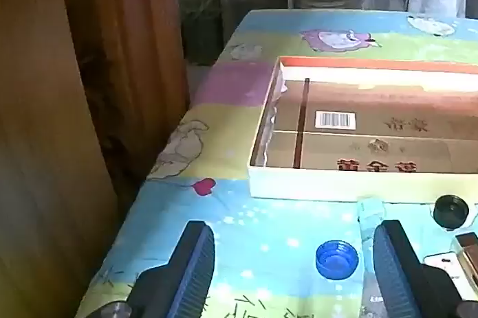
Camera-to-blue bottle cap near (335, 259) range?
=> Roughly 0.291 m
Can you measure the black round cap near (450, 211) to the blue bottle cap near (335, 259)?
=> Roughly 0.107 m
